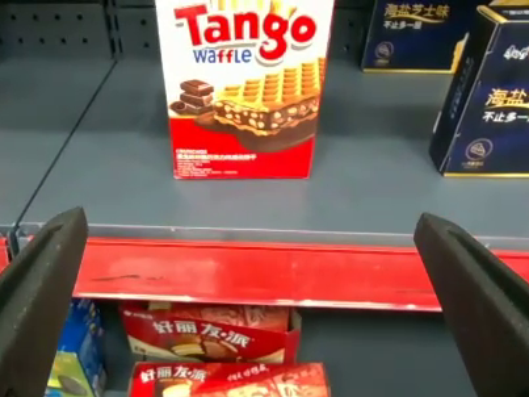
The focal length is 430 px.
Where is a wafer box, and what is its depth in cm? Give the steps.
Location: (243, 86)
Edge pixels: (166, 90), (323, 90)
Size in the image = 323 − 166 = 157 px
Actual size ≈ 9.6 cm
Depth = focal length × actual size / size in the image = 430 × 9.6 / 157 = 26.3 cm
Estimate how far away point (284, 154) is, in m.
0.292
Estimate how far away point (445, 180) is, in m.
0.302
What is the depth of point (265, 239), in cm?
26.8
